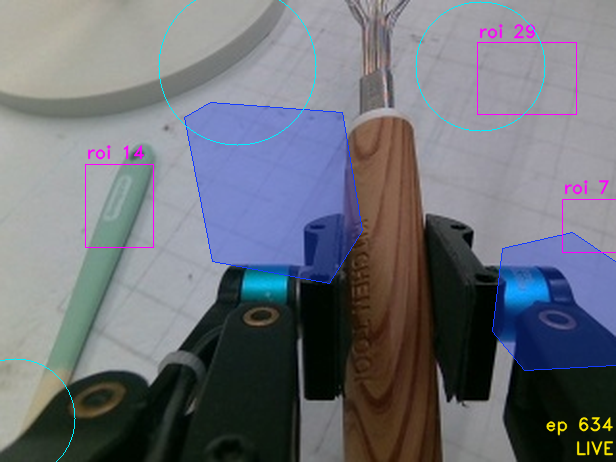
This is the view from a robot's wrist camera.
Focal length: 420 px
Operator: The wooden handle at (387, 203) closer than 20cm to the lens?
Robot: Yes.
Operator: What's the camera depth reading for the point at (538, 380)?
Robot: Around 5.8cm.
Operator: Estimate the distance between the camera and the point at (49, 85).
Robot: Around 23.4cm.
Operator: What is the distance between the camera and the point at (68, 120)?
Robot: Around 23.5cm.
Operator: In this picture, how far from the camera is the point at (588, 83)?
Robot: Around 19.9cm.
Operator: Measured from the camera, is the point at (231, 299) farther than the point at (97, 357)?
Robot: No.
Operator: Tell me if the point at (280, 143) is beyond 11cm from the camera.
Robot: Yes.
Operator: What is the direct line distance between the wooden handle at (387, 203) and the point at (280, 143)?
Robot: Around 12.8cm.
